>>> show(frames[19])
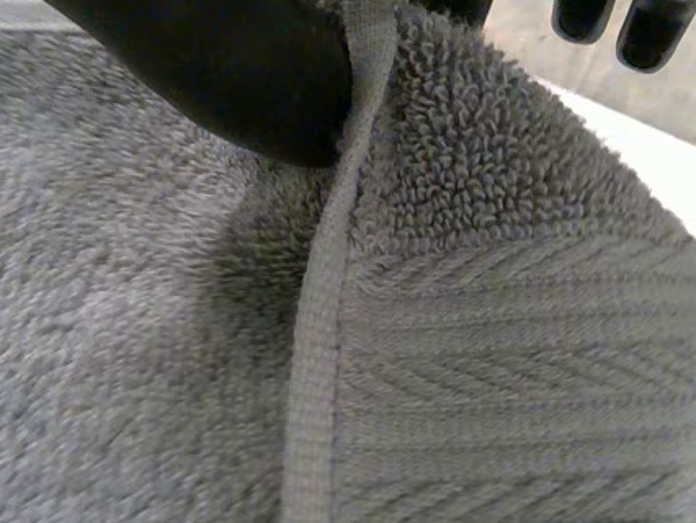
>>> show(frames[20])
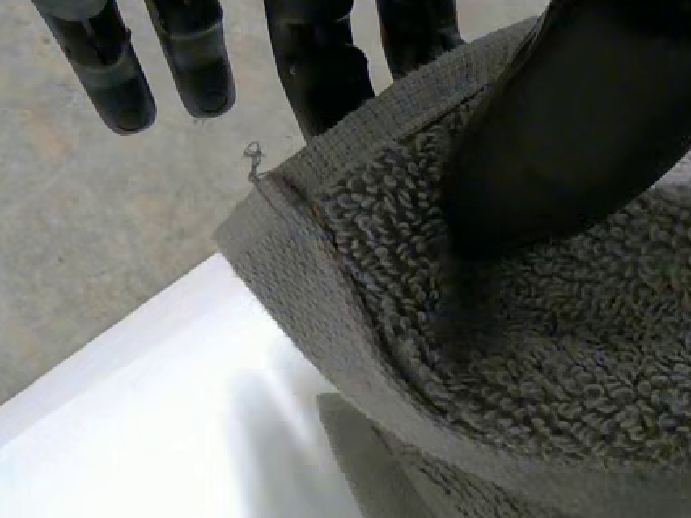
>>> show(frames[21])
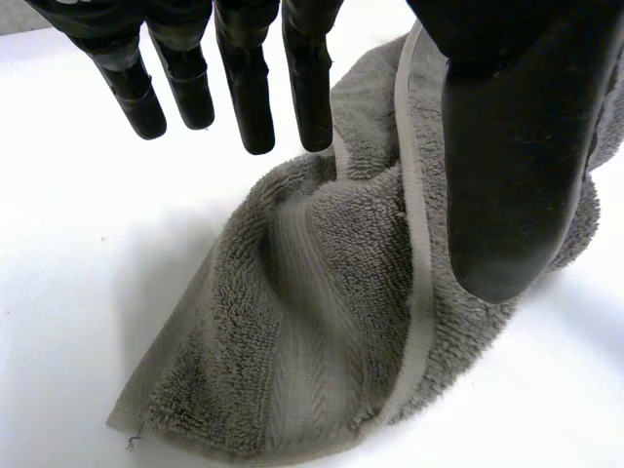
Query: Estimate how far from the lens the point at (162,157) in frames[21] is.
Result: 11.9 inches
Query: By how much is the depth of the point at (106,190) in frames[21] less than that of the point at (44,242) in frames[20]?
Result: 12.3 inches
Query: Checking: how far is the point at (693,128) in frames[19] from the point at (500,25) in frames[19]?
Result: 8.4 inches
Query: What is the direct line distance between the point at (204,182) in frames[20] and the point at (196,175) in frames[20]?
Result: 0.4 inches
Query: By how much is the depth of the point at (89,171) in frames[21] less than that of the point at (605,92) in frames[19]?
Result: 11.3 inches
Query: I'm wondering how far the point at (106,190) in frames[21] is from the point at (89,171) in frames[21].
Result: 1.3 inches
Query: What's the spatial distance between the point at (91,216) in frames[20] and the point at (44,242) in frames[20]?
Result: 1.8 inches
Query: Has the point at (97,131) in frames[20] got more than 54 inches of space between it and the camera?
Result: no
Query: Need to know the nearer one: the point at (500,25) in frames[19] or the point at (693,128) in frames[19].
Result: the point at (693,128) in frames[19]
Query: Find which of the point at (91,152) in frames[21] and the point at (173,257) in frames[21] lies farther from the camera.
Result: the point at (91,152) in frames[21]
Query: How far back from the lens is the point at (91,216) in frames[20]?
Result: 23.4 inches
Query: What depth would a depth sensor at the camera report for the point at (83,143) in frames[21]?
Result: 12.6 inches
